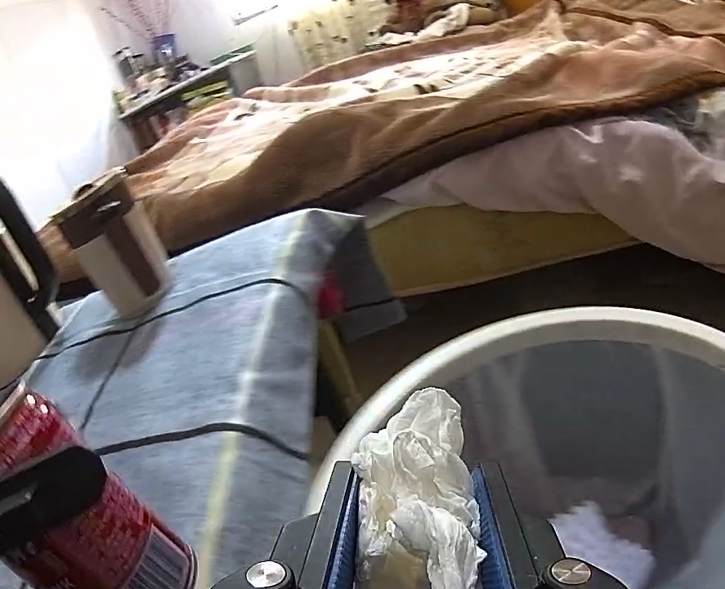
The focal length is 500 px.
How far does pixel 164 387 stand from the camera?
0.34m

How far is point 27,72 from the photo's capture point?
1769 mm

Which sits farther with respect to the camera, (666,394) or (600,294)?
(600,294)

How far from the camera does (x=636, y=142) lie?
0.64 metres

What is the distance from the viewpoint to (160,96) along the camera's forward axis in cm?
244.1

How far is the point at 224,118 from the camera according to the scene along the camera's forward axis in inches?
70.08

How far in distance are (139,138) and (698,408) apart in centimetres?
297.1

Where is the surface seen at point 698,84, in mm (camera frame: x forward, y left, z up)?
(628, -523, 360)

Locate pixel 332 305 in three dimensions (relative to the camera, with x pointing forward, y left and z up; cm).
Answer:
(61.2, 3.7, -1.4)

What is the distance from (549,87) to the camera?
804 mm

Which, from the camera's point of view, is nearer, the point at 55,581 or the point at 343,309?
the point at 55,581

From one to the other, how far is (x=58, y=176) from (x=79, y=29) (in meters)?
0.95

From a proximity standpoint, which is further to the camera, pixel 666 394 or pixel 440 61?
pixel 440 61

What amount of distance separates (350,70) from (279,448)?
1.80 m

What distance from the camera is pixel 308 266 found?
18.25 inches

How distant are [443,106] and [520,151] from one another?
17.3cm

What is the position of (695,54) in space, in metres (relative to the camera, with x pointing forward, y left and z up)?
(0.698, -0.588, 0.467)

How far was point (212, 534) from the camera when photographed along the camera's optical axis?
0.710 feet

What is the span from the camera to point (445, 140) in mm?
699

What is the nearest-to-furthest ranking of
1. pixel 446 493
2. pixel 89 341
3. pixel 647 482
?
pixel 446 493 < pixel 647 482 < pixel 89 341

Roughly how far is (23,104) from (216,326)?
2151 mm

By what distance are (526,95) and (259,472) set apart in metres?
0.74

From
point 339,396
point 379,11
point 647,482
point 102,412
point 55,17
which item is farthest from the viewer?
point 379,11
